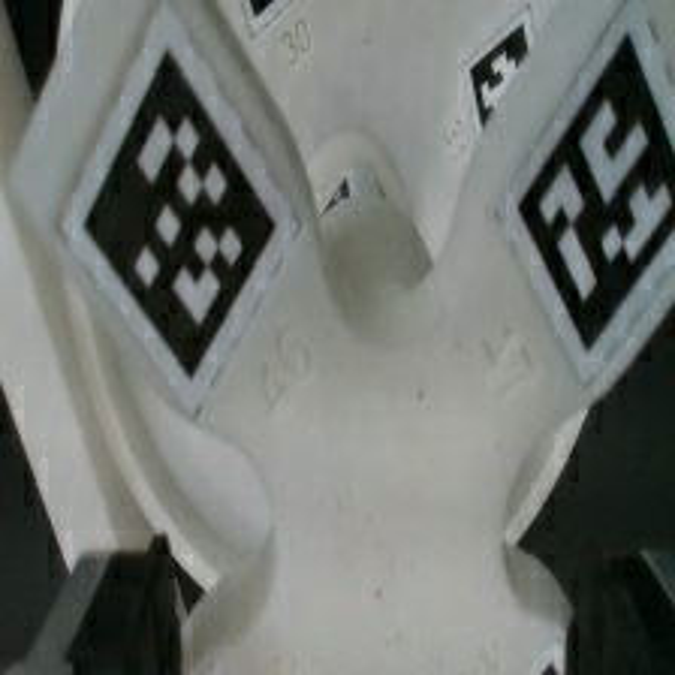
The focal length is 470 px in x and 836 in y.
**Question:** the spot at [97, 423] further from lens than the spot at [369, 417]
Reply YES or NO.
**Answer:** YES.

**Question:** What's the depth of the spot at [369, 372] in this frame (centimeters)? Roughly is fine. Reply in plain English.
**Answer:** It's about 8 cm away.

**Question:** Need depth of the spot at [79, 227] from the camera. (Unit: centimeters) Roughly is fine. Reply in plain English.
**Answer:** The camera is 7 cm from the spot at [79, 227].

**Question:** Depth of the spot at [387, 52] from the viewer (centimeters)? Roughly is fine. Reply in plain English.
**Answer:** Roughly 17 cm.

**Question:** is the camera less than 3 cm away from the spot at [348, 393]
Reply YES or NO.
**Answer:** NO.

